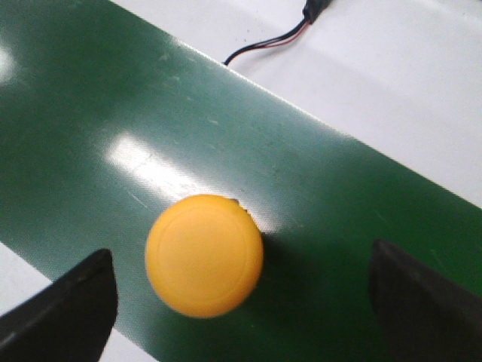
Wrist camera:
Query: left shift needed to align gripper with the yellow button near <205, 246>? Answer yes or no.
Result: Yes.
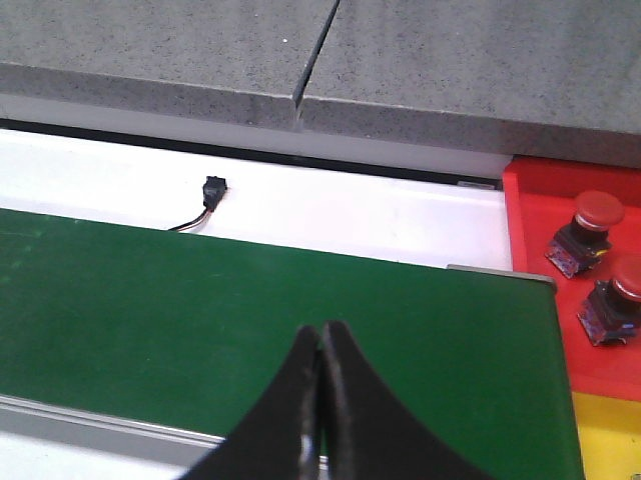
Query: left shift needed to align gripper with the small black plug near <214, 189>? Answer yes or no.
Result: Yes.
